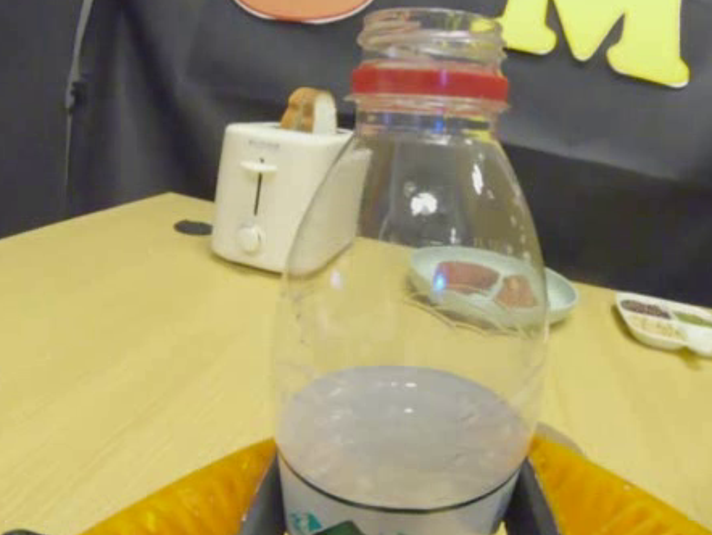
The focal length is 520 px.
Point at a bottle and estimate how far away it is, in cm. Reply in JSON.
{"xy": [411, 302], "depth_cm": 9.4}
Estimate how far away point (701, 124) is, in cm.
74.8
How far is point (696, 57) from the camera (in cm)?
73.1
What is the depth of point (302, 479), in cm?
10.2
